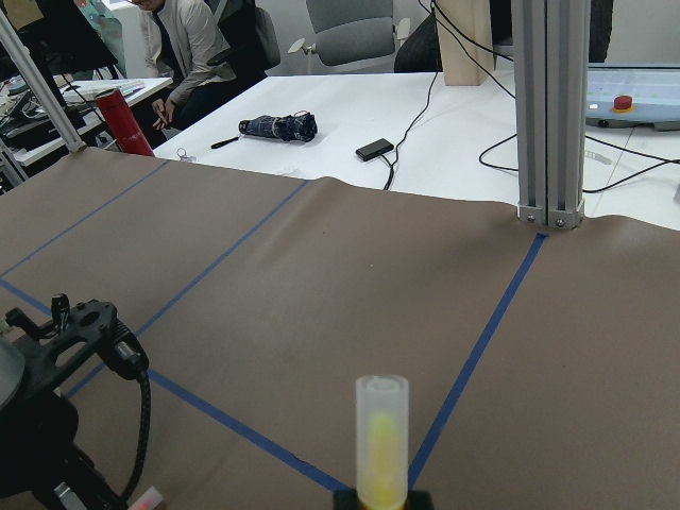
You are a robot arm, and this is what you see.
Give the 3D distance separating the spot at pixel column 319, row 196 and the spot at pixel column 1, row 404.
53.8 cm
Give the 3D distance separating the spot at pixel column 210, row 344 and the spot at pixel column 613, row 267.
44.9 cm
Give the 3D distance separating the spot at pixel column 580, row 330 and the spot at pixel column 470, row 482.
18.1 cm
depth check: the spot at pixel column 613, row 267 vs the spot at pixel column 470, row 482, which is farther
The spot at pixel column 613, row 267
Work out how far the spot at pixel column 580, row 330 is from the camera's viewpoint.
45.7 cm
